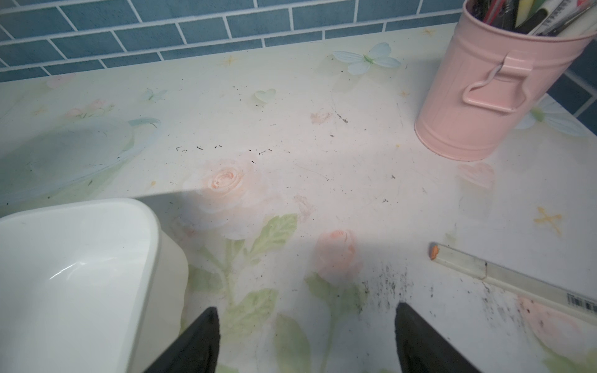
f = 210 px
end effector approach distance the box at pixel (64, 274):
3.2 in
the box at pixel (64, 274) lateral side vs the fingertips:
left
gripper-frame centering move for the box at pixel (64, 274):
left: 8.9 in, down: 2.6 in
